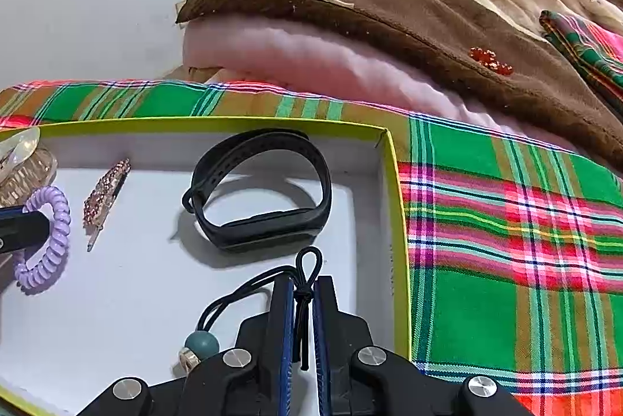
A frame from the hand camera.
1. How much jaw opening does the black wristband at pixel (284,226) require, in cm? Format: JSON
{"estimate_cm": 6.8}
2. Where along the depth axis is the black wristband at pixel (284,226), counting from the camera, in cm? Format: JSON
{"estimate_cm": 14.7}
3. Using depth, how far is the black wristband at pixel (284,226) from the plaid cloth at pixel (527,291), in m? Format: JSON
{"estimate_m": 0.120}
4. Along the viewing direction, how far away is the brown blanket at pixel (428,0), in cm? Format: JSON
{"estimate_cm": 36.4}
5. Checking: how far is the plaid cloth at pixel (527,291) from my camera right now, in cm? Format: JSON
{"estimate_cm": 14.0}
